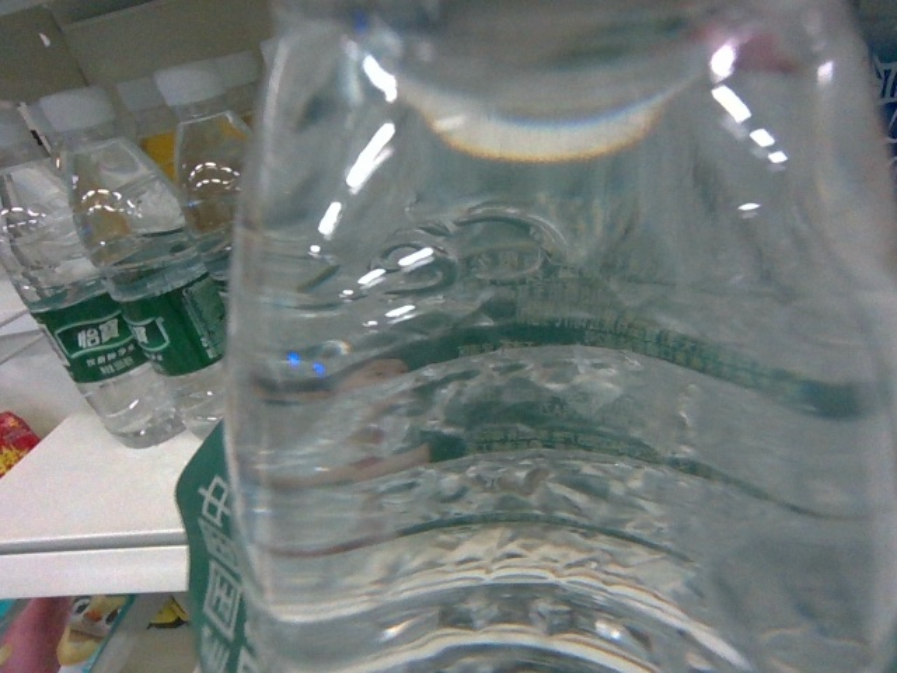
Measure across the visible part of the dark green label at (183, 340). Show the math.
Physical size ≈ 5.2 cm
Endpoints: (167, 292), (194, 370)
Apparent size = √((194 - 167)² + (370 - 292)²) = 83 px
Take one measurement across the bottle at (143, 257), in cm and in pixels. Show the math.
Physical size ≈ 5.3 cm
Endpoints: (103, 276), (187, 237)
Apparent size = √((187 - 103)² + (276 - 237)²) = 93 px
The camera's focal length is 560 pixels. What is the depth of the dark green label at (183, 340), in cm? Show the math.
Depth = focal length × physical size / apparent size = 560 × 5.2 / 83 = 35.1 cm
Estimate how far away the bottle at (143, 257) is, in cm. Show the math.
Depth = focal length × physical size / apparent size = 560 × 5.3 / 93 = 31.9 cm
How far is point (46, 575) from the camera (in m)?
0.340
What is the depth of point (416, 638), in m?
0.103
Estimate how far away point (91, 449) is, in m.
0.421
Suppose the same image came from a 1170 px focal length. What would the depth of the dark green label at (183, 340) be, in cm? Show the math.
Depth = focal length × physical size / apparent size = 1170 × 5.2 / 83 = 73.3 cm
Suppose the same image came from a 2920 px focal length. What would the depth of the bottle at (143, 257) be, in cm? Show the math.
Depth = focal length × physical size / apparent size = 2920 × 5.3 / 93 = 166.4 cm
